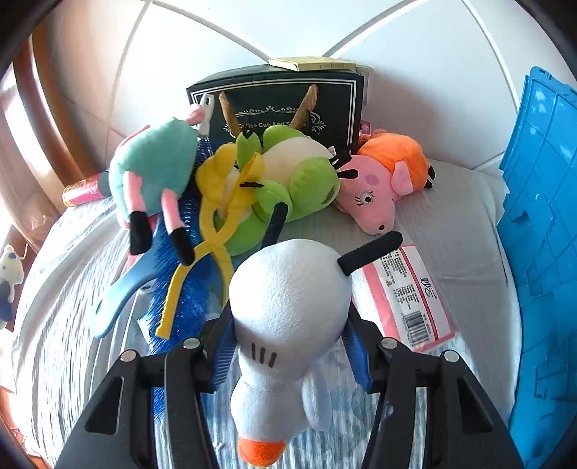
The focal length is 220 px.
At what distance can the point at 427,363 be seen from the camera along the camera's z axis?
0.217ft

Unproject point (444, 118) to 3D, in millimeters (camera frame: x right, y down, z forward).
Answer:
(335, -271, 330)

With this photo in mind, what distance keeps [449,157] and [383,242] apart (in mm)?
506

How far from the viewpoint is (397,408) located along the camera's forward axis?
1.78 inches

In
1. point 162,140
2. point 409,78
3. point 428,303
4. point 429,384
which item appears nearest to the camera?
point 429,384

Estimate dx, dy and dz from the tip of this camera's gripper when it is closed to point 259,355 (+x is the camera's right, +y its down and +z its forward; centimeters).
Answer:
(-1.4, 1.3, -3.9)

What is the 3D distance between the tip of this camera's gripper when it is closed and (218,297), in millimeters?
106

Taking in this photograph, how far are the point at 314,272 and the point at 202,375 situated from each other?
0.06m

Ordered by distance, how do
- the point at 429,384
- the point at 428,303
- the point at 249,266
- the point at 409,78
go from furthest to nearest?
the point at 409,78 → the point at 428,303 → the point at 249,266 → the point at 429,384

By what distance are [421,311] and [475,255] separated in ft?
0.62

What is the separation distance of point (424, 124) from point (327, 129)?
0.815 feet

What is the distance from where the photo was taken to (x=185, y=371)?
0.06 metres

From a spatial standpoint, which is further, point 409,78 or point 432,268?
point 409,78

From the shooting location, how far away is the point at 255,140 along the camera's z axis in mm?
264

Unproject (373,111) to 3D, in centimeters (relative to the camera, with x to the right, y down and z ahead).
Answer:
(17.5, -27.2, 37.0)

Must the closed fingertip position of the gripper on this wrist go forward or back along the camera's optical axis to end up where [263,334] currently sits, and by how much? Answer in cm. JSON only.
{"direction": "back", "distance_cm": 4.2}

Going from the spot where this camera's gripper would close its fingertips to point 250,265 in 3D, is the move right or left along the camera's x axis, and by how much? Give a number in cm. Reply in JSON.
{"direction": "left", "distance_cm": 1.9}

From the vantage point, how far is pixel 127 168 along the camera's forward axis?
138 mm

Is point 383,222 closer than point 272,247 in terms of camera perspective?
No

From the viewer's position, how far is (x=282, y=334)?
84 mm

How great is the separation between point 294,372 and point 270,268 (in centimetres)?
4.8

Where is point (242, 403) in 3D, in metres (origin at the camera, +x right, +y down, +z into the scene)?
(-0.024, 0.085, 0.095)

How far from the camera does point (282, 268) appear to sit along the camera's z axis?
93 mm

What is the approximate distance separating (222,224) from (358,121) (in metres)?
0.26

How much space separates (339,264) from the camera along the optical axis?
0.303 ft

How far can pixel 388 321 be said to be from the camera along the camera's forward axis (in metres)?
0.17

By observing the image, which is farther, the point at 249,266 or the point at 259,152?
the point at 259,152
